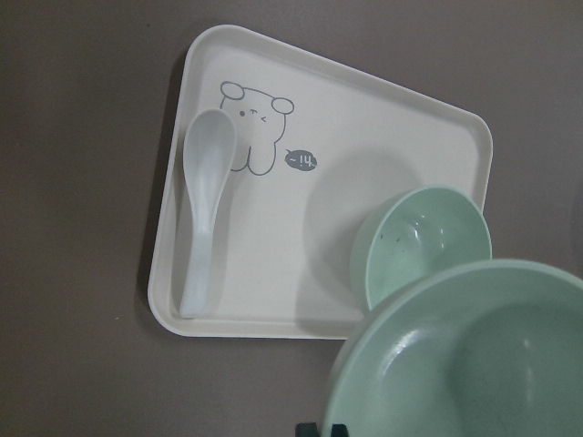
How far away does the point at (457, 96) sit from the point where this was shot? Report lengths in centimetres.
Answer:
40.9
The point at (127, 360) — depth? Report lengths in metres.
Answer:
0.294
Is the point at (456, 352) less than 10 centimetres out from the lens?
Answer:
no
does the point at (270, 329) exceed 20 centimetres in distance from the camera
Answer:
yes
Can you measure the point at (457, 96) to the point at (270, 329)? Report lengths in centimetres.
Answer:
28.2
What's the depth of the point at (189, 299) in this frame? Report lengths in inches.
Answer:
11.6
